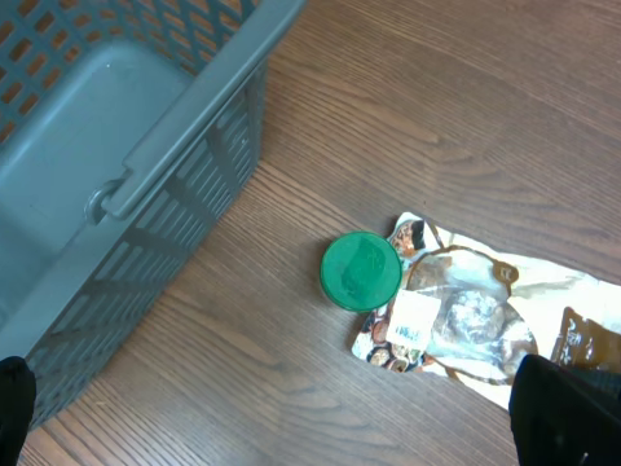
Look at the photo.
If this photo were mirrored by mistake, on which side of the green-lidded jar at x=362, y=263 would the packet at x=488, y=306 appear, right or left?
Left.
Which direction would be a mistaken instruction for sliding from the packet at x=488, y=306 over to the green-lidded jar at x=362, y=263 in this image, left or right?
Right.
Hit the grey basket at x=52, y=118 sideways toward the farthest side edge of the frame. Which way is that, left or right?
Right.
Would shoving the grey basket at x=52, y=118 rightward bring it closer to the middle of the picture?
Yes.
